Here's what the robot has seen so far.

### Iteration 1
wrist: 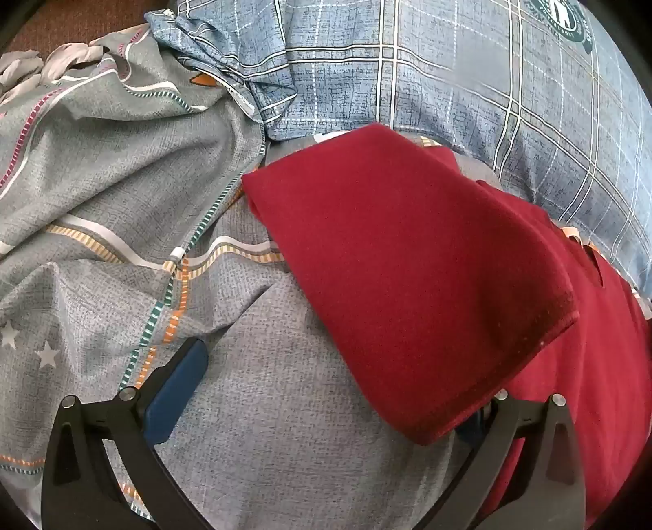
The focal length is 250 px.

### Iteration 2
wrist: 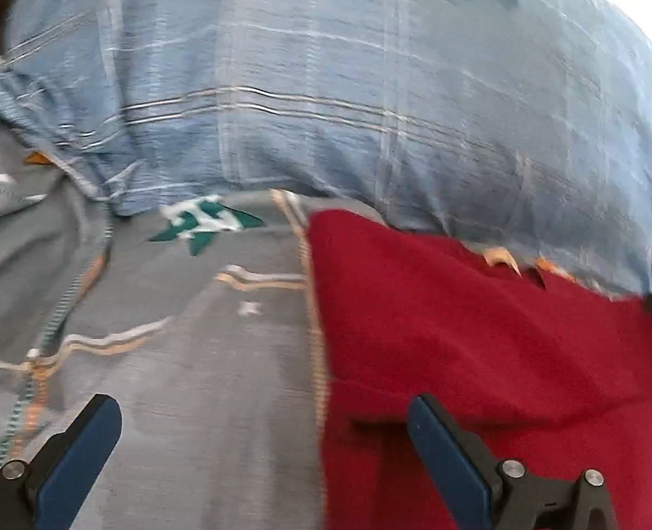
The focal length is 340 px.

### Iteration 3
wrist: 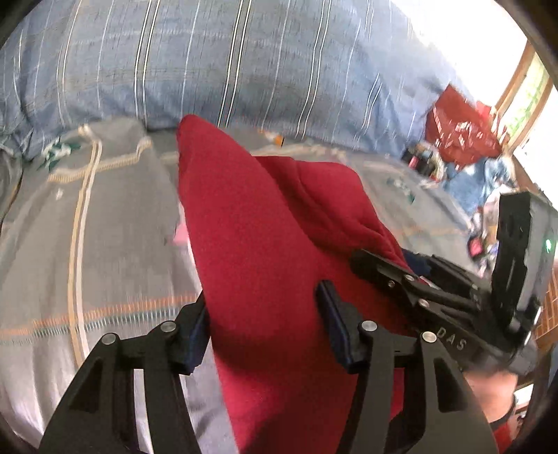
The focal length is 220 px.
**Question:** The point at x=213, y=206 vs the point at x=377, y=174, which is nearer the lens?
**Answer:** the point at x=213, y=206

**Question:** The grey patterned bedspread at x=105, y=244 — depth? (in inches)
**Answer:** 6.3 inches

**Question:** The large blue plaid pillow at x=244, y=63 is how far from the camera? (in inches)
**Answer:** 10.7 inches

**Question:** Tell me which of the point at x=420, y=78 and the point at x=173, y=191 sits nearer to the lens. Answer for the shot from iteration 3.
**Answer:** the point at x=173, y=191

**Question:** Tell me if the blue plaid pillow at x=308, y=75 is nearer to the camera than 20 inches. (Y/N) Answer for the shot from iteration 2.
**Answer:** Y

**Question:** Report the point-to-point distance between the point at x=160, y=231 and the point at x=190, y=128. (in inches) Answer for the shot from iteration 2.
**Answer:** 4.0 inches

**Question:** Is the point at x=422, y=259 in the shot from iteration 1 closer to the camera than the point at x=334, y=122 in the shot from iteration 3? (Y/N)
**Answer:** Y

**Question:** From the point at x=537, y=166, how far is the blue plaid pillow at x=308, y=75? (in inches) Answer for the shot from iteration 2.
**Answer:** 10.3 inches

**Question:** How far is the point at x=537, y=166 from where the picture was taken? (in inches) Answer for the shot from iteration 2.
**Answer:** 12.5 inches

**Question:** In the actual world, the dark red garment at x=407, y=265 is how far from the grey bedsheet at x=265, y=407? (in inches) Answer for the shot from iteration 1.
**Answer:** 3.2 inches

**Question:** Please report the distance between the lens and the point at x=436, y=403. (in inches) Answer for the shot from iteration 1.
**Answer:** 2.5 inches

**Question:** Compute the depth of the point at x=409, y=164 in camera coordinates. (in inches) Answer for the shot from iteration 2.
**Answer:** 12.2 inches

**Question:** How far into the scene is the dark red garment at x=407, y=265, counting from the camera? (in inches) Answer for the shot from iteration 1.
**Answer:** 3.6 inches

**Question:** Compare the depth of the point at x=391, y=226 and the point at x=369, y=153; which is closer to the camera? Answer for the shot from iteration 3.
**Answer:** the point at x=391, y=226

